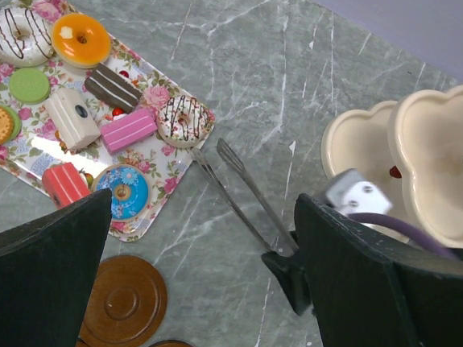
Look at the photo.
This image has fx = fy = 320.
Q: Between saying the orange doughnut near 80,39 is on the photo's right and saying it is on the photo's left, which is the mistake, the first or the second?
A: the first
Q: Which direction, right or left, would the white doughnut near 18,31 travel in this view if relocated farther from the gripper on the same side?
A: left
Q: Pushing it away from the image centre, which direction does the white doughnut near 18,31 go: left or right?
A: left
